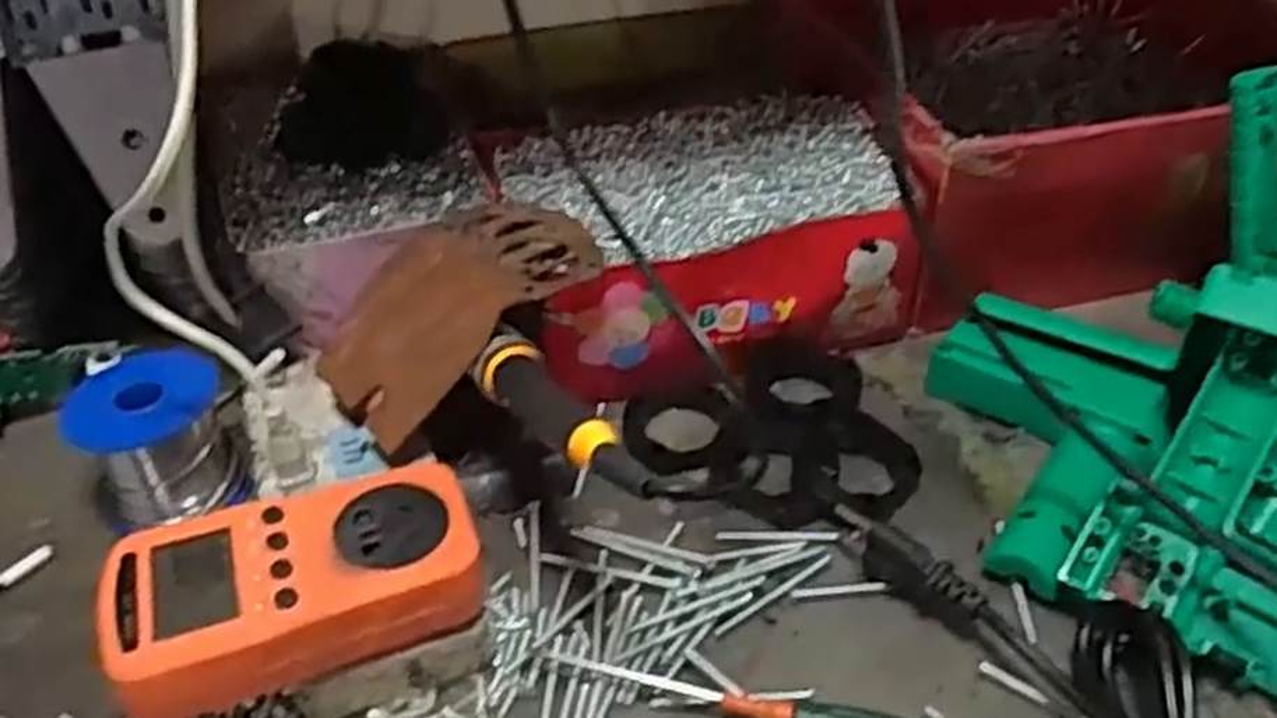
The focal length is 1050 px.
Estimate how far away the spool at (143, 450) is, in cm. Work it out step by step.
Endpoints: (125, 354), (175, 520)
Actual size ≈ 7.8 cm
Size in pixels = √((175 − 125)² + (520 − 354)²) = 173 px
Depth = focal length × actual size / size in pixels = 1050 × 7.8 / 173 = 47.3 cm
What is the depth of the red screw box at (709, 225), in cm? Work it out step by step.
Endpoints: (543, 328), (914, 242)
Actual size ≈ 20.8 cm
Size in pixels = √((914 − 543)² + (328 − 242)²) = 381 px
Depth = focal length × actual size / size in pixels = 1050 × 20.8 / 381 = 57.3 cm
